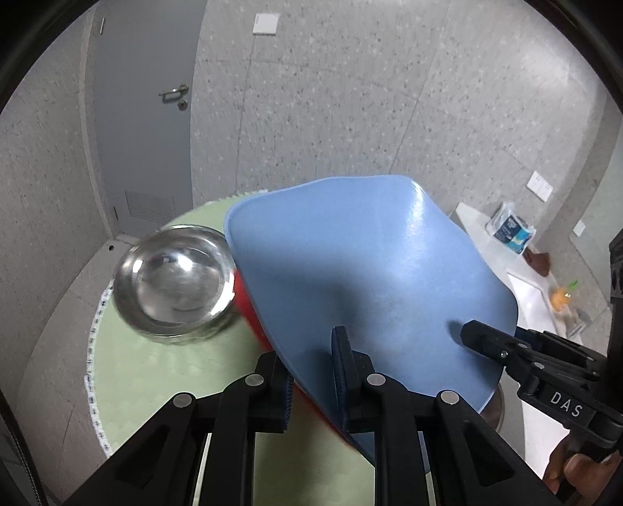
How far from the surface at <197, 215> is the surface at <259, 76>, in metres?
0.533 metres or so.
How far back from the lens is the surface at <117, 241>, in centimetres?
111.7 centimetres, roughly.
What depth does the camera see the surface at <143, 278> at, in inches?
About 8.8 inches from the camera.
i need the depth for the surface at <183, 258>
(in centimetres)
Depth: 25.5 centimetres.
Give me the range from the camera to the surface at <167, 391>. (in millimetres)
Close to 161 millimetres.
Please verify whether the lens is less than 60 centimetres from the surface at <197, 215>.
Yes
